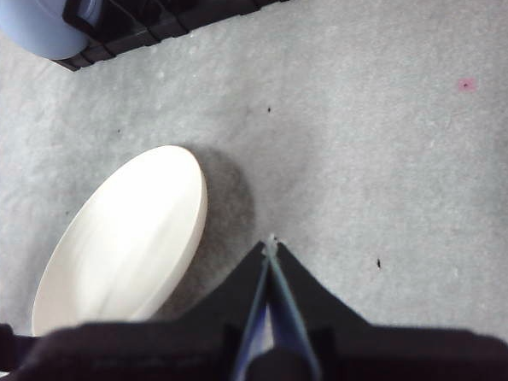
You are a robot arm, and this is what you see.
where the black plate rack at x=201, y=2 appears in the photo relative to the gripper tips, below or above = above
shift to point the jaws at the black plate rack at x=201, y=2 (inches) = 3.0 left, then 3.7 up
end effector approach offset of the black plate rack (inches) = 13.1
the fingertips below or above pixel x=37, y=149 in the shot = below
